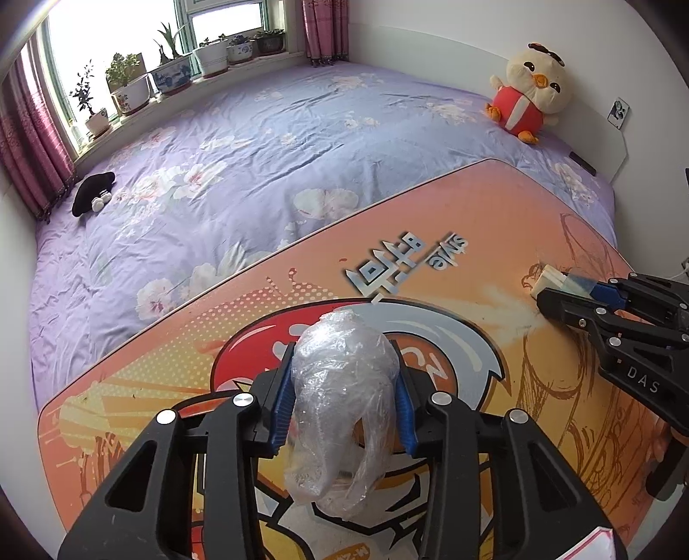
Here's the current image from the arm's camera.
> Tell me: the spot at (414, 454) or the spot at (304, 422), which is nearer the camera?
spot at (414, 454)
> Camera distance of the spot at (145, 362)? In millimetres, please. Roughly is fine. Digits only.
122
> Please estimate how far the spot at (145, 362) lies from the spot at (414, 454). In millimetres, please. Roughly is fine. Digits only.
152
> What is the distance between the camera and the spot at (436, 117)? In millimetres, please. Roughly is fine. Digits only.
876
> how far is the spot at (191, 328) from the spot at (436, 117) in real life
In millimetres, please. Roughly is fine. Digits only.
1121
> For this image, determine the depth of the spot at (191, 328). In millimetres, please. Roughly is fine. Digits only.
138
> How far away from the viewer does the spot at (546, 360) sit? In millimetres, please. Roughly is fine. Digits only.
120
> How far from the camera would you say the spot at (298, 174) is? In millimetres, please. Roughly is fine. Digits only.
644
